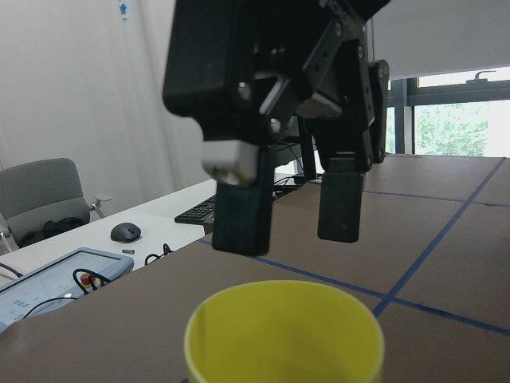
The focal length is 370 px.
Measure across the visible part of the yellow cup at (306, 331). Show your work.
Physical span ~ 7.1 cm
Edges: (186, 331), (381, 331)
Apparent span = 381 - 186 = 195 px
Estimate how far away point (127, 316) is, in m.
0.517
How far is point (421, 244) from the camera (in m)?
0.611
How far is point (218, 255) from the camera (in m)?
0.663
